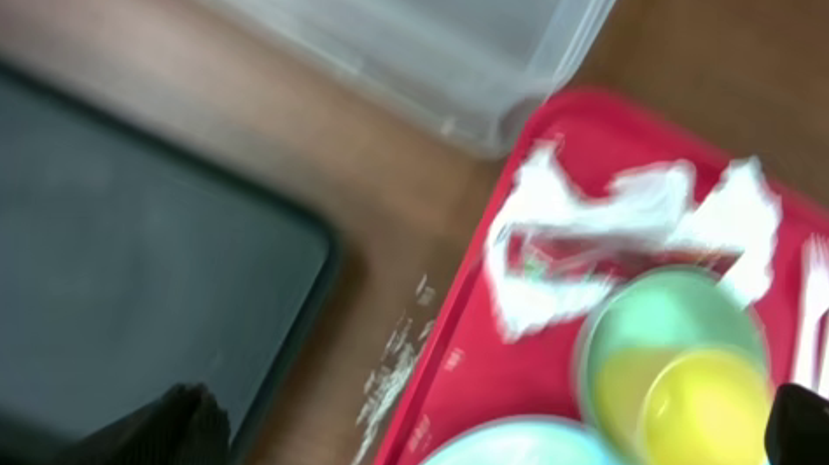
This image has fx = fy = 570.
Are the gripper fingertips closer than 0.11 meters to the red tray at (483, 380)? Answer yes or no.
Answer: no
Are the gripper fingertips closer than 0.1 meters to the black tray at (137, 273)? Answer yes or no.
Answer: no
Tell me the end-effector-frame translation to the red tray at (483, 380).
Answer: left: 0.009 meters, down: 0.169 meters and forward: 0.193 meters
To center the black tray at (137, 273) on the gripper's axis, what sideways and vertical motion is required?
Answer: left: 0.194 meters and down: 0.091 meters
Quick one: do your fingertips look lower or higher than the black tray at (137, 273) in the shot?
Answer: lower
